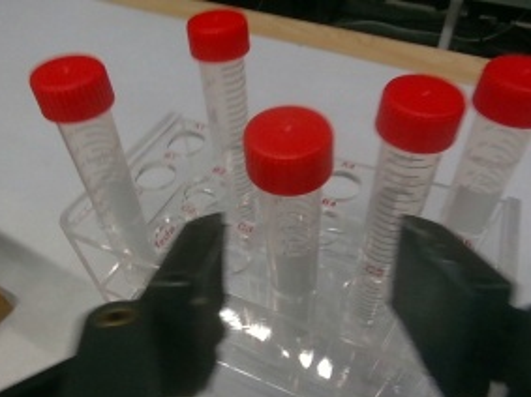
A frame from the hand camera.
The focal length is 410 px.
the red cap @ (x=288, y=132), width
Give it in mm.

19 mm.

